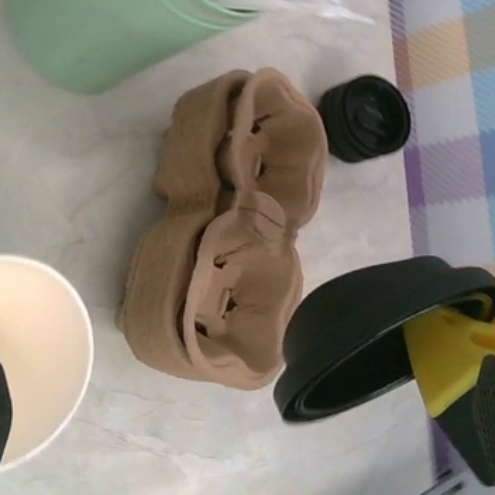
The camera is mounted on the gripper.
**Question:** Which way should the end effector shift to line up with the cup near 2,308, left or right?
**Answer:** left

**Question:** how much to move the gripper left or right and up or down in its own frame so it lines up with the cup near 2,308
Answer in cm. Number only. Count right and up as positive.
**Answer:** -13.0, -12.6

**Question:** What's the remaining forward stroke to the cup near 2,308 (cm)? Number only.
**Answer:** 17.4

